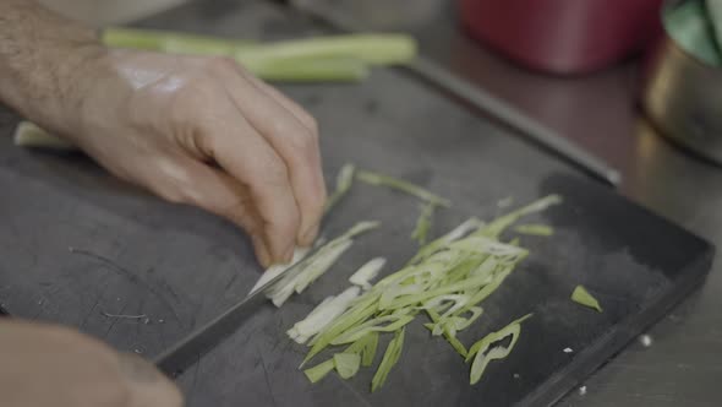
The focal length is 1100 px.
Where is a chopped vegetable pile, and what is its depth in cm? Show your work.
Location: (414, 297)
Edges: (304, 361), (558, 201)
Size in pixels = √((558 - 304)² + (361 - 201)²) = 300 px
Physical size ≈ 14.7 cm
Depth = focal length · physical size / size in pixels = 1100 · 14.7 / 300 = 53.9 cm
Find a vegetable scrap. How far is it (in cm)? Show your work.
Location: (424, 223)
Edges: (417, 242), (431, 202)
Size in pixels = √((431 - 417)² + (242 - 202)²) = 42 px
Physical size ≈ 2.2 cm
Depth = focal length · physical size / size in pixels = 1100 · 2.2 / 42 = 57.6 cm
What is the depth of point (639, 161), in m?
0.65
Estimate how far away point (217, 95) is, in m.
0.54
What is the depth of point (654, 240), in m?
0.57
